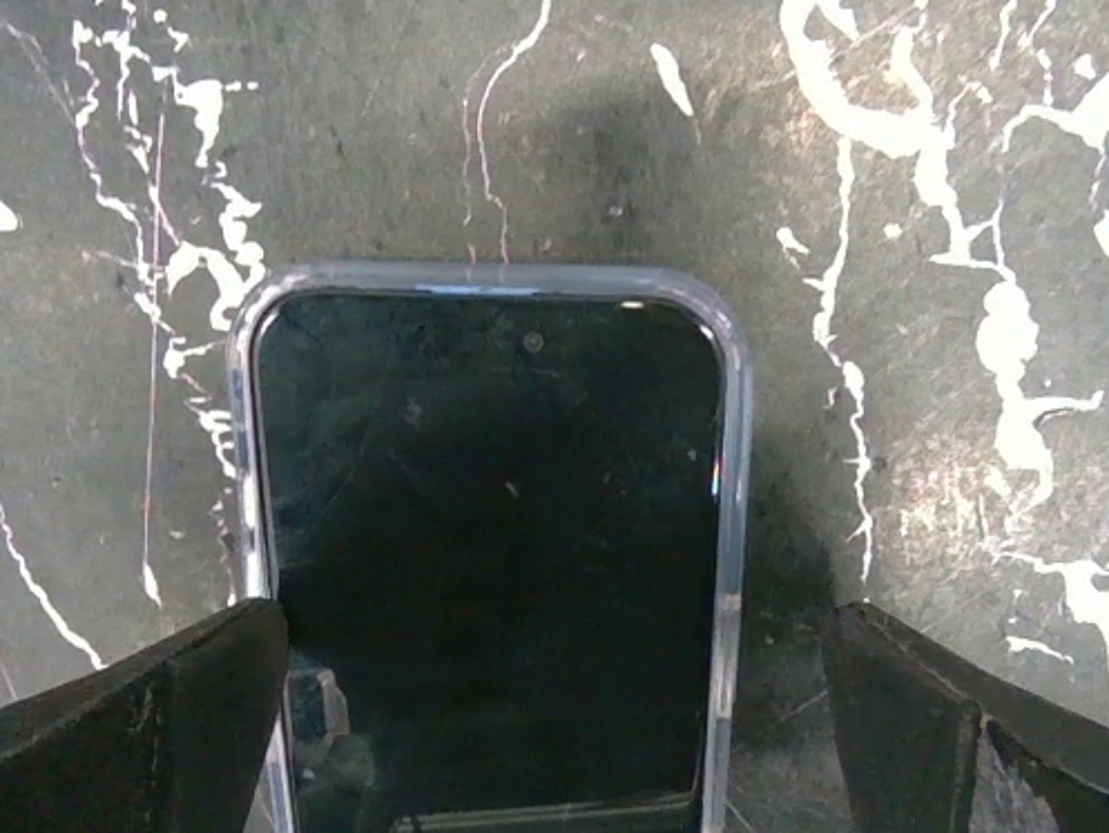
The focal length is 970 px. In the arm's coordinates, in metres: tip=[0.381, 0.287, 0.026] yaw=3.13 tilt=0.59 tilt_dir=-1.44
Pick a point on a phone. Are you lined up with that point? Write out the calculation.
Phone: at (496, 420)
Going straight down, the gripper lands at: (549, 623)
Gap right in the picture ≈ -0.007 m
Gap up in the picture ≈ 0.032 m
Picture right, in the arm's axes = (cos(yaw), sin(yaw)) = (cos(3.13), sin(3.13)) = (-1.000, 0.012)
Picture up, in the arm's axes = (-sin(yaw), cos(yaw)) = (-0.012, -1.000)
Move = gap right × picture right + gap up × picture up = -0.007 × (-1.000, 0.012) + 0.032 × (-0.012, -1.000) = (0.007, -0.032) m
Goal = tip + move = (0.381, 0.287) + (0.007, -0.032) = (0.388, 0.255) m
Length of the move = √(0.007² + (-0.032)²) = 0.033 m
Lined up (within 0.02 m)? 0.033 ≥ 0.02, so no
